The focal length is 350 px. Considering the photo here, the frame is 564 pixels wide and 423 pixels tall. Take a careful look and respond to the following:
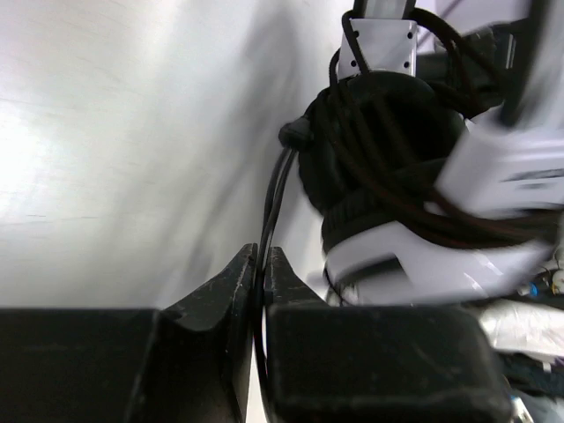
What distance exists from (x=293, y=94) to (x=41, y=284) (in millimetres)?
181

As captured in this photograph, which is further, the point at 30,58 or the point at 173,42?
the point at 173,42

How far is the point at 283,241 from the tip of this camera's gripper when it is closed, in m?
0.09

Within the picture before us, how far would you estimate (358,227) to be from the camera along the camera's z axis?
0.490ft

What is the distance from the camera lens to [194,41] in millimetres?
153

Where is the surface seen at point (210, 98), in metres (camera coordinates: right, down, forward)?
(-0.031, -0.056, 0.165)

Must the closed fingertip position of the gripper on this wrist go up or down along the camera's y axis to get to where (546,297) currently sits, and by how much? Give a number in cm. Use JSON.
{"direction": "down", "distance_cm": 23.5}

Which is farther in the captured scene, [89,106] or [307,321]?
[89,106]

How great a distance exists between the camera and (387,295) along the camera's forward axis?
15.3 cm

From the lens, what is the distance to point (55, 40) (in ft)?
0.34

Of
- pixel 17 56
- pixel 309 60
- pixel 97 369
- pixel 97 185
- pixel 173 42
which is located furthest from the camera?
pixel 309 60

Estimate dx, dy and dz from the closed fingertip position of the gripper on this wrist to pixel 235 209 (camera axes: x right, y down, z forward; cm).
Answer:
(-1.6, -2.0, 4.0)

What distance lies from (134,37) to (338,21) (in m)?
0.21

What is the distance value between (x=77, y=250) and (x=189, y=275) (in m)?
0.06

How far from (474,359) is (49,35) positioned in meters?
0.13

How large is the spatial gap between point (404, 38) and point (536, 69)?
0.12m

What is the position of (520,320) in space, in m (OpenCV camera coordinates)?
(0.773, 0.333, 1.079)

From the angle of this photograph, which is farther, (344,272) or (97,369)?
(344,272)

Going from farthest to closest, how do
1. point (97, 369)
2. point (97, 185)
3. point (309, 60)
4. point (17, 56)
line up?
point (309, 60) > point (97, 185) > point (17, 56) > point (97, 369)

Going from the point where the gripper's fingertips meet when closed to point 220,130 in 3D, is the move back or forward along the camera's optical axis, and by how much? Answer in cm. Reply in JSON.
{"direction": "forward", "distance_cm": 2.4}

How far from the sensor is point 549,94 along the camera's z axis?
0.10 m

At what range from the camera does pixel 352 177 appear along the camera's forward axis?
171 mm

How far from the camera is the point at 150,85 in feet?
0.45

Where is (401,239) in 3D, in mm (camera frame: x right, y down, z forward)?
(50, 10, 138)

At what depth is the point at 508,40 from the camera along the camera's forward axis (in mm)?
367

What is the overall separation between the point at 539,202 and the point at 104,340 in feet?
0.43

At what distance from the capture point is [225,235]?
0.18m
